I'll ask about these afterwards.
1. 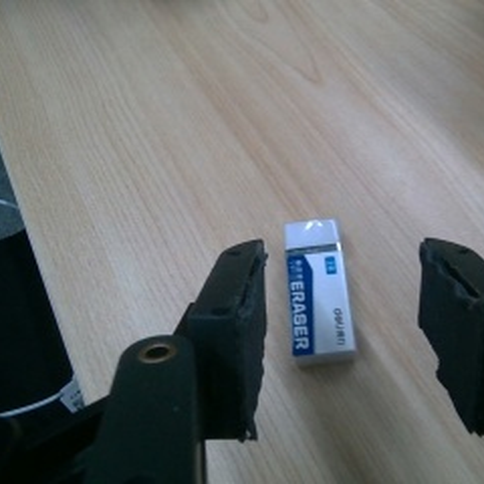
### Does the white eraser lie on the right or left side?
right

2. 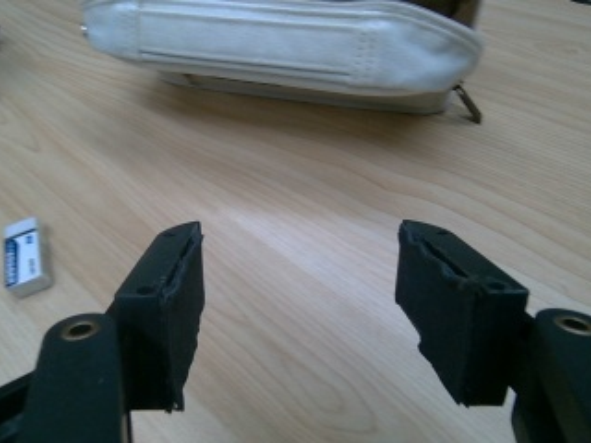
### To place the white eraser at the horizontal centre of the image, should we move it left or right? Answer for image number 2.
right

